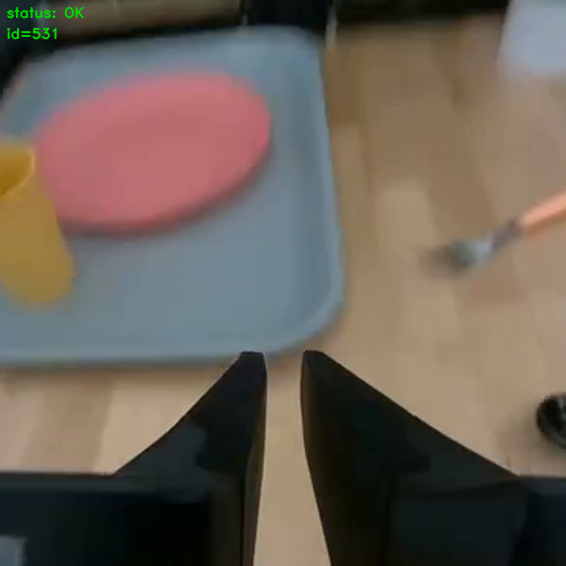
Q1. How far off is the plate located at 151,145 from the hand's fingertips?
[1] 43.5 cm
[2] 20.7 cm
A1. 1

